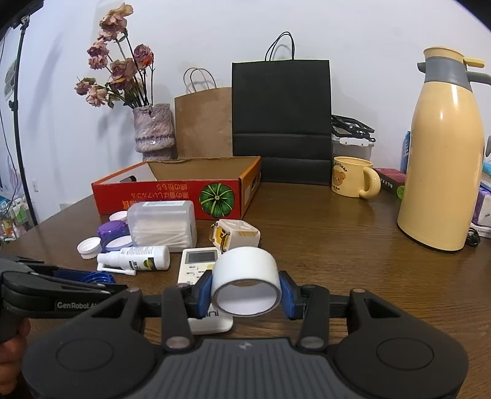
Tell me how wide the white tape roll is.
3.6 cm

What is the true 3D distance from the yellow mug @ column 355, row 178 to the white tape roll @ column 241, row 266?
42.5 cm

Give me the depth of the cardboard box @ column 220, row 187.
35.3 cm

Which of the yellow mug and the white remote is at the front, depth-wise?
the white remote

